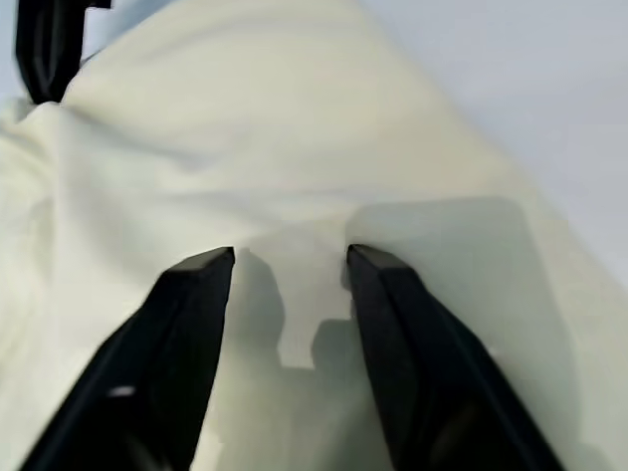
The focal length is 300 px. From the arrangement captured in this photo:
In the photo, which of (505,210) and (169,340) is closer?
(169,340)

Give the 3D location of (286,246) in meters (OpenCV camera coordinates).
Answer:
(-0.010, 0.004, 0.106)

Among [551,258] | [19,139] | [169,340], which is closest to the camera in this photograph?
[169,340]

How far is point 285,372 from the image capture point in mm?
92

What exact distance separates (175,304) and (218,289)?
0.017m

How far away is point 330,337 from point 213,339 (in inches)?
1.37

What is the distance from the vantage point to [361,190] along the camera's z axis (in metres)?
0.105

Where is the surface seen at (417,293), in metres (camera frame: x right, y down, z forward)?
(0.023, 0.013, 0.066)

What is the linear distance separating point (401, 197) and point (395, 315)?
0.154ft

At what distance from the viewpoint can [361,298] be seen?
0.265ft

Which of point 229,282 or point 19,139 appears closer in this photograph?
point 229,282

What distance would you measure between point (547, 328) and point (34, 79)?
0.899ft

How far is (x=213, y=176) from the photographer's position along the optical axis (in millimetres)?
129

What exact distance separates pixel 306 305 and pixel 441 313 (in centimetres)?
4.7

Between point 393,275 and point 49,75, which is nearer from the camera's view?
point 393,275

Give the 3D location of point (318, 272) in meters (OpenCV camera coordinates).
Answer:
(0.002, 0.012, 0.101)

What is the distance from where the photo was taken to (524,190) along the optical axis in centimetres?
8.7

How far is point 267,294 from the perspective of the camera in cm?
10.3

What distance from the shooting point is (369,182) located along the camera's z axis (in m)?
0.104

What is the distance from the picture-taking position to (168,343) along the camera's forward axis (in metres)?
0.059

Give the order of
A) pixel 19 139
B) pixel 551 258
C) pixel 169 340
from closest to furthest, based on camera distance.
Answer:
pixel 169 340 → pixel 551 258 → pixel 19 139

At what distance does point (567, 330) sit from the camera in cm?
7.6

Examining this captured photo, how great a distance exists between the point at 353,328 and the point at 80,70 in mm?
230
